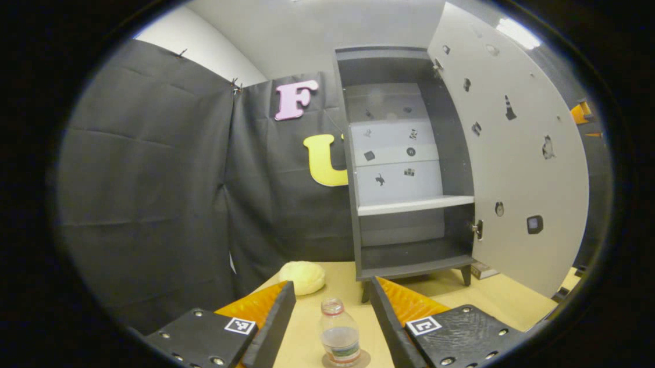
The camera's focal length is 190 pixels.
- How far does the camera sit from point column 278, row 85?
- 112.4 centimeters.
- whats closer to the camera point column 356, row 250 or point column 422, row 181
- Point column 356, row 250.
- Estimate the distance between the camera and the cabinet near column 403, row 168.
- 74.5 centimeters.
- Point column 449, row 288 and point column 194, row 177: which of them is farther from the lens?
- Point column 194, row 177.
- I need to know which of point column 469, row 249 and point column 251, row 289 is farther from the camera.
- Point column 251, row 289.
